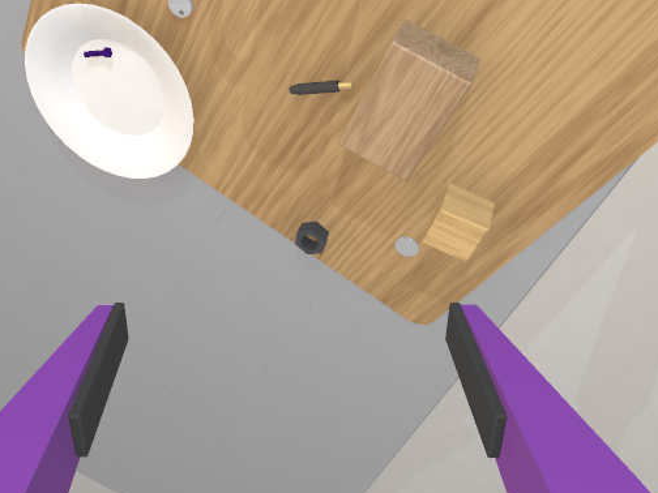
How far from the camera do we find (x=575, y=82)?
451mm

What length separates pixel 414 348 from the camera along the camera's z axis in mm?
660

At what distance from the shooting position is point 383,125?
46.6 centimetres

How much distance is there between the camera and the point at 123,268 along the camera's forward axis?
0.723 metres

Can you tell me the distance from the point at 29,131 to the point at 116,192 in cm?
10.3

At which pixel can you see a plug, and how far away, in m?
(320, 88), 0.499 m

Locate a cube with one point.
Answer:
(458, 223)

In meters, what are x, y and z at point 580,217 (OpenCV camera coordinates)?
(0.186, -0.022, 0.515)

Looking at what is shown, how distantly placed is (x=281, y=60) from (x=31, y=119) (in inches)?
10.96

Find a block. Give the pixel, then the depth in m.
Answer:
[409, 99], 0.448 m

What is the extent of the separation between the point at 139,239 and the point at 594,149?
0.437m

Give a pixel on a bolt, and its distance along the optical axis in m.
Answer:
[99,52], 0.537 m

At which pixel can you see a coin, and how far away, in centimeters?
(406,247), 57.8 centimeters

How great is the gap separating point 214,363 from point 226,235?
20.4 centimetres

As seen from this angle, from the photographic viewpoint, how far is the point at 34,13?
1.785 feet

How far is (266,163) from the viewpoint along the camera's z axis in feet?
1.869

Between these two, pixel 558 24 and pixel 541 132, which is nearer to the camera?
pixel 558 24

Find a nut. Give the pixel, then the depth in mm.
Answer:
(307, 241), 604 mm

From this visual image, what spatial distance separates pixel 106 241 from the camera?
27.74 inches

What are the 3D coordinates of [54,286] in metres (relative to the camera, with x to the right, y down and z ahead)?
(-0.330, 0.048, 0.787)

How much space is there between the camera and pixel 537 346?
74.95 inches
